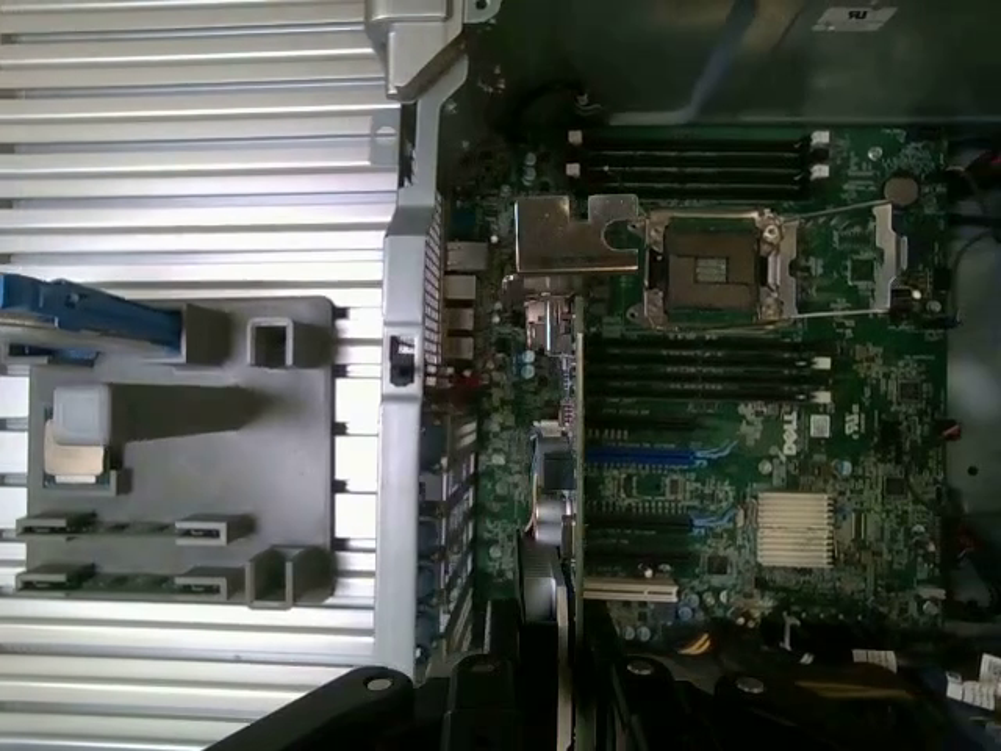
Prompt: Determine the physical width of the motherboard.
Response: 28.5 centimeters

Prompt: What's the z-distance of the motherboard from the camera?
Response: 37.8 centimeters

